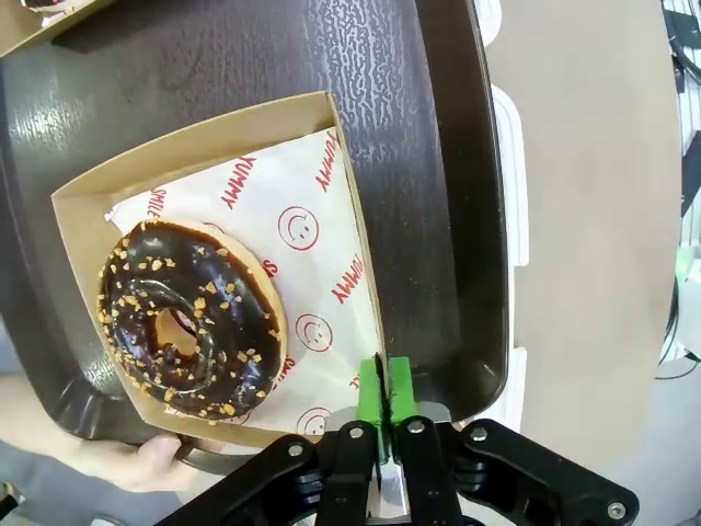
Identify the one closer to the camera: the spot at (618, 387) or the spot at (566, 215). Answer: The spot at (566, 215).
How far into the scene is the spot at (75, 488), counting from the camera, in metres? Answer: 1.906 m.
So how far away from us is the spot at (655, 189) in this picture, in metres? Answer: 0.359 m.
